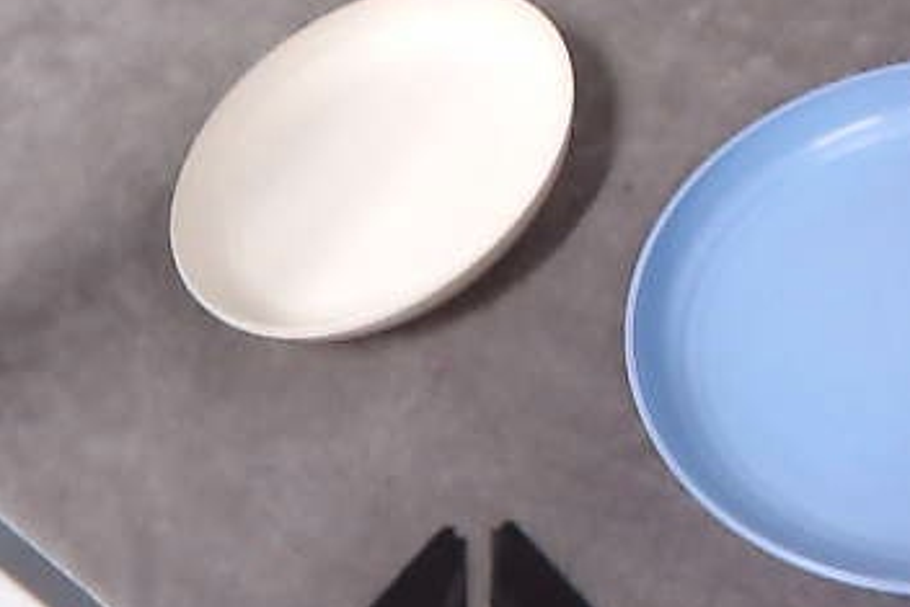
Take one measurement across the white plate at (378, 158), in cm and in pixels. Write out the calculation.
Physical span ≈ 19.6 cm
Edges: (201, 303), (552, 22)
Span in pixels = sqrt((552 - 201)^2 + (303 - 22)^2) = 450 px
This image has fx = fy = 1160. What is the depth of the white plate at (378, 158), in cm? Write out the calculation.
Distance from the camera = focal length * physical span / span in pixels = 1160 * 19.6 / 450 = 50.5 cm
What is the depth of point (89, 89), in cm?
67.7
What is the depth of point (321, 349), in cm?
50.0
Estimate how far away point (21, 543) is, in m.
0.510
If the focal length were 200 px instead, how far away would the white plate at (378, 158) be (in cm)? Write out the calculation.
Distance from the camera = focal length * physical span / span in pixels = 200 * 19.6 / 450 = 8.7 cm
